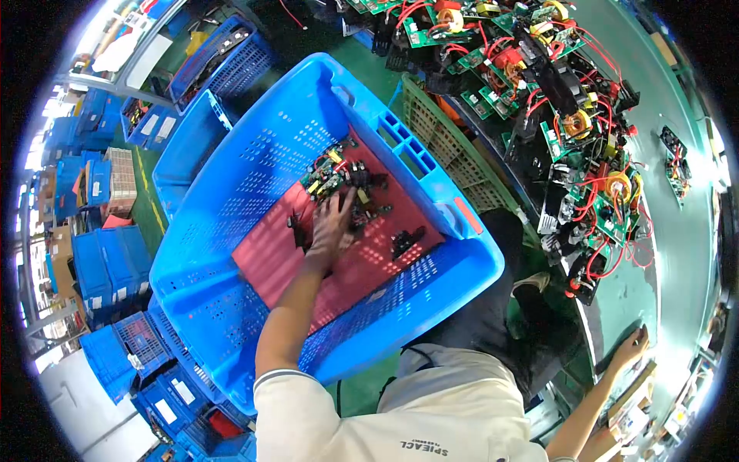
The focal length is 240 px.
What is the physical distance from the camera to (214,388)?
13.92 inches

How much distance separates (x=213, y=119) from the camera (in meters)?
0.688

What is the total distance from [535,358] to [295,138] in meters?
0.729

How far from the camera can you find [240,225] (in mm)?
529

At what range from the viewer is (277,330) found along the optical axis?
1.066 feet

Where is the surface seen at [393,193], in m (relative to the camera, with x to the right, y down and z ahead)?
(0.037, -0.119, 0.522)

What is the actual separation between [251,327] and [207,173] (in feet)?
1.340

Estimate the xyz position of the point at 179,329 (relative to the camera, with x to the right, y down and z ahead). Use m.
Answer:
(-0.439, 0.185, 0.368)

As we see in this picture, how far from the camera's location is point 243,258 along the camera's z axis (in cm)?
60.7

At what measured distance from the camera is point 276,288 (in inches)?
25.03

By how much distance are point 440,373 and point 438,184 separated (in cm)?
32.6

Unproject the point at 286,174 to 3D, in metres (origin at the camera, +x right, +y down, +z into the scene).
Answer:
(-0.205, -0.162, 0.494)

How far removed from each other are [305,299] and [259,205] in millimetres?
278

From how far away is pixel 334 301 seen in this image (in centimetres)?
59.6

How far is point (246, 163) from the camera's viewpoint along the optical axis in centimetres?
34.9

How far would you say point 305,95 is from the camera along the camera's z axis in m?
0.300
